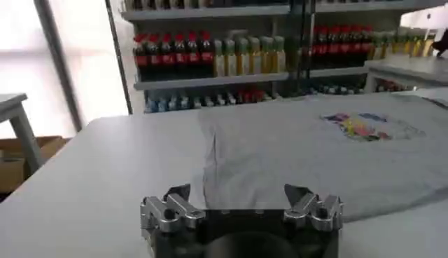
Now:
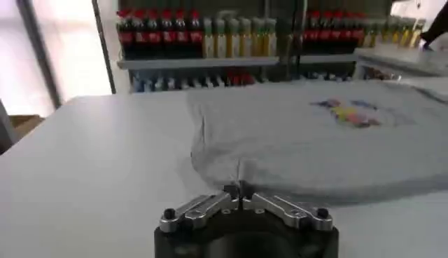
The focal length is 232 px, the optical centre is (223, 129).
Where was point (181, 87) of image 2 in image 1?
[194, 106]
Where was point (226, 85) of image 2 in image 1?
[237, 101]
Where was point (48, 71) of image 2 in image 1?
[70, 94]
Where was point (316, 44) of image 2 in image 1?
[325, 58]
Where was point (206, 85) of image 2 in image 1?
[217, 102]
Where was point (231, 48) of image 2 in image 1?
[241, 66]
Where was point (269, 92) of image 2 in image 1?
[278, 108]
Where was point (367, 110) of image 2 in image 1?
[377, 123]
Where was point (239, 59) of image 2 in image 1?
[250, 76]
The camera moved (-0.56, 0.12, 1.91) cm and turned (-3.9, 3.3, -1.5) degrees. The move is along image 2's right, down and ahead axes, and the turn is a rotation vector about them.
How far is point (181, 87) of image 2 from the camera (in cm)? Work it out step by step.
In image 1: (194, 106)
Lens distortion: small
Without the rotation = (194, 106) rotated by (3.9, -3.3, 1.5) degrees = (181, 89)
Parallax in y = 89 − 87 = 2 px, too small to triangulate
Depth by eye ≈ 132.9 cm
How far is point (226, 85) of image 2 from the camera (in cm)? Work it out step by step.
In image 1: (237, 101)
Lens distortion: small
Without the rotation = (237, 101) rotated by (3.9, -3.3, 1.5) degrees = (225, 85)
Parallax in x = 225 − 226 = -1 px, too small to triangulate
Depth by eye ≈ 138.0 cm
